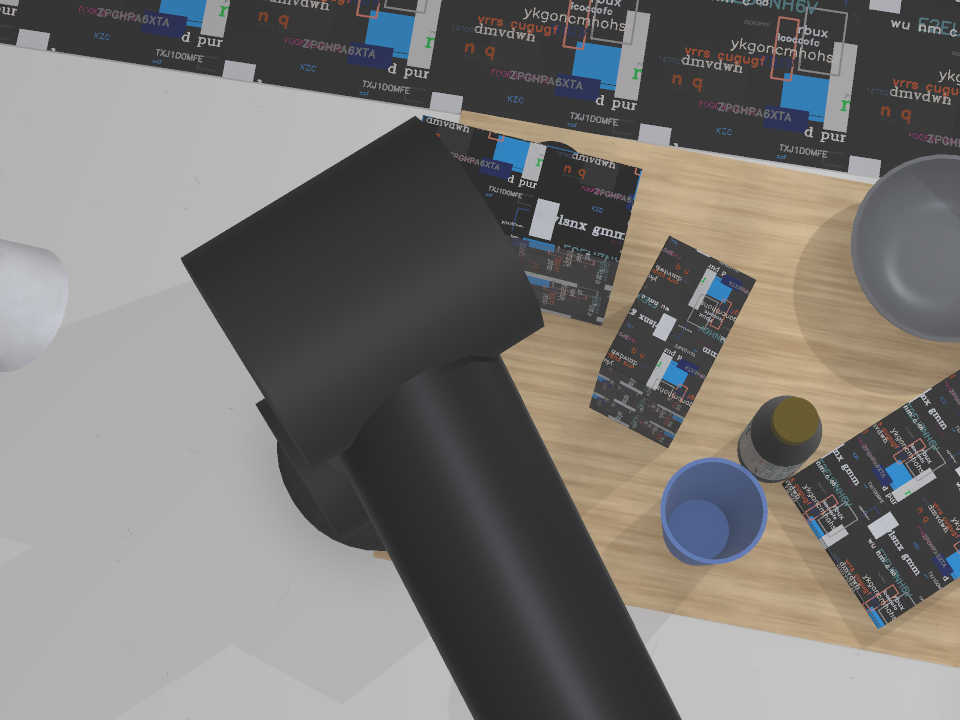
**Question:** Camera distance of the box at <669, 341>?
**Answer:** 139 cm.

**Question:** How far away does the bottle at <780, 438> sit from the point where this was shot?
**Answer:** 141 cm.

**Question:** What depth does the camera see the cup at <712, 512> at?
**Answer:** 152 cm.

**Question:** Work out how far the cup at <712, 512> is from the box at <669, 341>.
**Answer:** 19 cm.

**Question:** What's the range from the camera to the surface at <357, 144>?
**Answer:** 158 cm.

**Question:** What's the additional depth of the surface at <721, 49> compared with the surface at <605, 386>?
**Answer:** 101 cm.

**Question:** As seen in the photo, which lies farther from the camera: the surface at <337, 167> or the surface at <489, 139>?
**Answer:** The surface at <489, 139>.

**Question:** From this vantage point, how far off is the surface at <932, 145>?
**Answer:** 244 cm.

